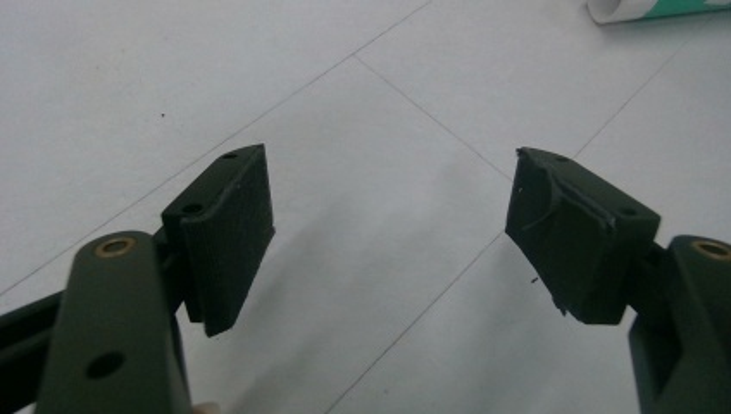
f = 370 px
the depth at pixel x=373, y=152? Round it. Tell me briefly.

The range from the camera to pixel x=373, y=152 is 13 cm.

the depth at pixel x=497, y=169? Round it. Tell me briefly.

The range from the camera to pixel x=497, y=169 is 13 cm.

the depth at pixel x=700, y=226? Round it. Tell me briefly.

The range from the camera to pixel x=700, y=226 is 12 cm.

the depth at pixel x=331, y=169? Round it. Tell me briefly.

The range from the camera to pixel x=331, y=169 is 13 cm.

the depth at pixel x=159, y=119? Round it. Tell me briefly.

The range from the camera to pixel x=159, y=119 is 14 cm.

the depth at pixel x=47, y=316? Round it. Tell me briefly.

The range from the camera to pixel x=47, y=316 is 7 cm.

